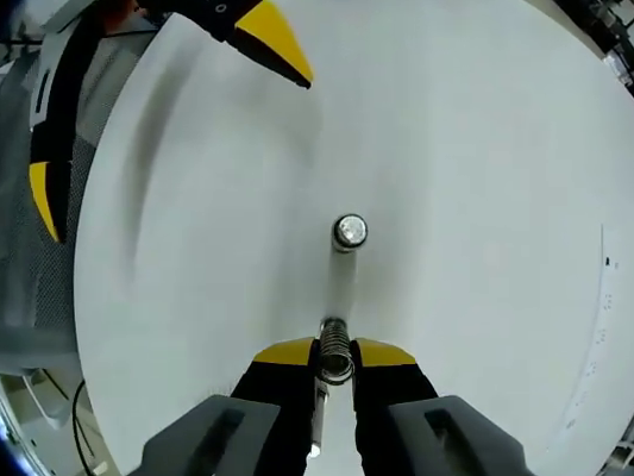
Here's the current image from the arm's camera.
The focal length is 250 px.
Input: 25cm — is the surface at (531, 281) closer than that to the camera?
Output: yes
Input: Find which of the surface at (321, 317) and the surface at (299, 24) lies farther from the camera.
Output: the surface at (299, 24)
Input: Camera distance of the surface at (322, 352)?
Output: 10.8cm
Input: how far the surface at (322, 352) from the surface at (243, 342)
Output: 6.7cm
